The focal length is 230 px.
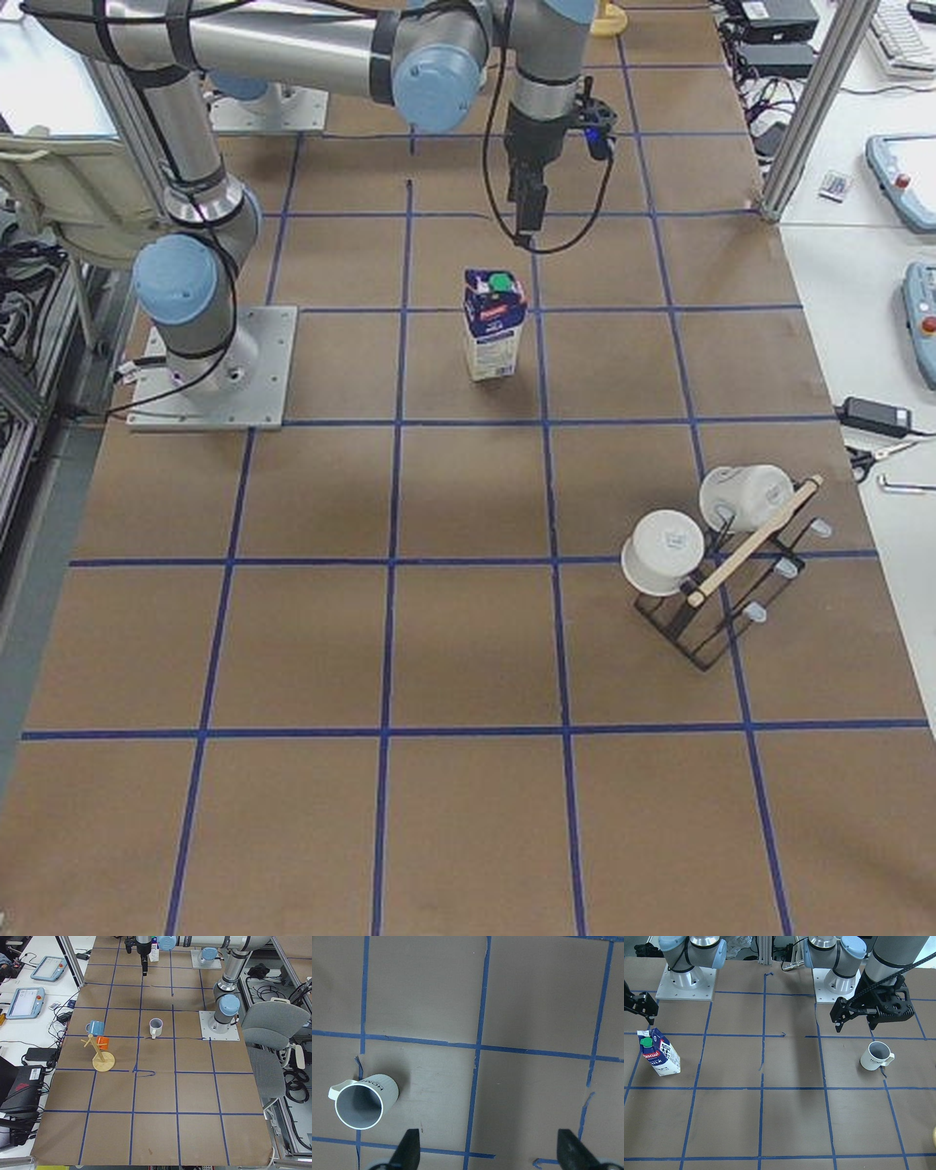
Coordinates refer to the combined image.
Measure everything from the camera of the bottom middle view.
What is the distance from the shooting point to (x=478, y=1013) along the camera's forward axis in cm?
46.3

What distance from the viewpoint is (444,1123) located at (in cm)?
49.2

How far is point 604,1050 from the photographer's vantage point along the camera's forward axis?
0.469 meters

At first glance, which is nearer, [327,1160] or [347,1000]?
[347,1000]

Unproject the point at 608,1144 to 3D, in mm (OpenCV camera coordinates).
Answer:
(306, 199, 493)

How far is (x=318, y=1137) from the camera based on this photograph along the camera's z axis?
499mm

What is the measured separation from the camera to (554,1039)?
0.468 meters

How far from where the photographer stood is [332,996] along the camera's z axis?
18.17 inches

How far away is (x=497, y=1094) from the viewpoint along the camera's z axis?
0.483m

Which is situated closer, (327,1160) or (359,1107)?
(359,1107)

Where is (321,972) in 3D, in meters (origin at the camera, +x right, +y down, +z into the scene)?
(-0.299, -0.164, 0.456)

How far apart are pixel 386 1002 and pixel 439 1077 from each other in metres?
0.189

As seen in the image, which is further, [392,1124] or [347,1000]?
[392,1124]

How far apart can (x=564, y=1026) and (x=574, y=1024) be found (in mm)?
21

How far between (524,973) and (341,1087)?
1.403ft

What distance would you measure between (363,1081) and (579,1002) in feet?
1.461

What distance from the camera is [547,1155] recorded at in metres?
0.498

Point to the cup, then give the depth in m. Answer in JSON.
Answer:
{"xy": [360, 1104], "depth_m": 0.455}
